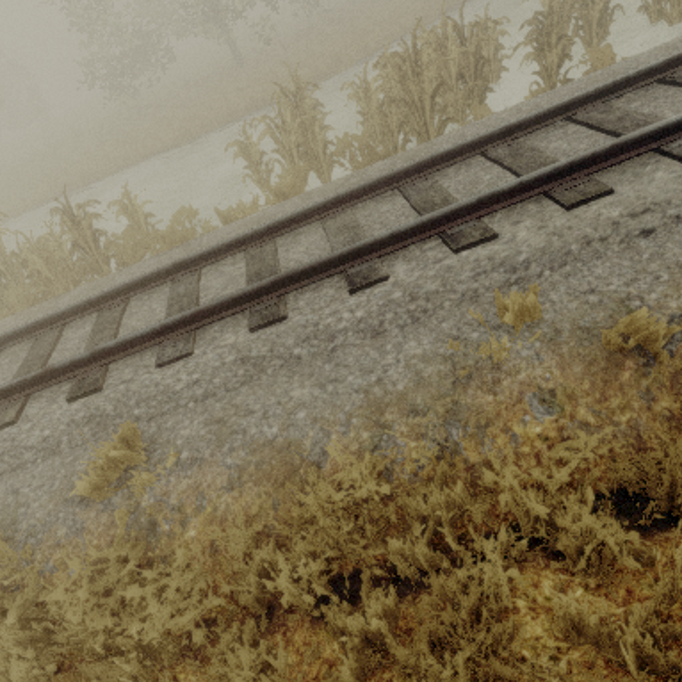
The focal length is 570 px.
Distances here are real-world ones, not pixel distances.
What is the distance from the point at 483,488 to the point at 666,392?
1.30 metres

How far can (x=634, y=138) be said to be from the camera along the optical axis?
5482 mm

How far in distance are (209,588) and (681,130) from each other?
5575mm

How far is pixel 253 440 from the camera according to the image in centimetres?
433

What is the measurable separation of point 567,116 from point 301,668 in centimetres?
626

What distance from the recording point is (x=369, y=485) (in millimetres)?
3592

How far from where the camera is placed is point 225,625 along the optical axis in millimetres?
3587

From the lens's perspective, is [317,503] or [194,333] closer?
[317,503]

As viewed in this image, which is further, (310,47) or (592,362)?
(310,47)

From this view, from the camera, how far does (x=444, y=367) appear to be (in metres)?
4.33

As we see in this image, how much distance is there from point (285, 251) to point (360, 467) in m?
3.45

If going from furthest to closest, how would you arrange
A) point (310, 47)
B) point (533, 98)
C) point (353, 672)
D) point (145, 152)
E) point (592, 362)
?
point (310, 47)
point (145, 152)
point (533, 98)
point (592, 362)
point (353, 672)

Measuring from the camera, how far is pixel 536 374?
411 cm

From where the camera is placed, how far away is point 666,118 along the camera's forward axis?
554cm

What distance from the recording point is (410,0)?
879 inches

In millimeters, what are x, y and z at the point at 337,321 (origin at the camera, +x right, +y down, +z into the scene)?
(-58, -168, 5076)

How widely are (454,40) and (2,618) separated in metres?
10.2

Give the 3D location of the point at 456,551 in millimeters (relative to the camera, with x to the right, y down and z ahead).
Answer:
(709, 1335, 3712)

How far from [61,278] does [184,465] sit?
6446 millimetres

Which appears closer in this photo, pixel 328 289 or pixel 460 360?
pixel 460 360

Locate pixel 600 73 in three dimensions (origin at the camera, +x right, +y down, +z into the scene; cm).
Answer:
(341, -357, 827)

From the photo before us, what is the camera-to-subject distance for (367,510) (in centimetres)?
374

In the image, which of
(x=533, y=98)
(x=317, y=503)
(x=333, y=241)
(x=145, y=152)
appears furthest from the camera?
(x=145, y=152)
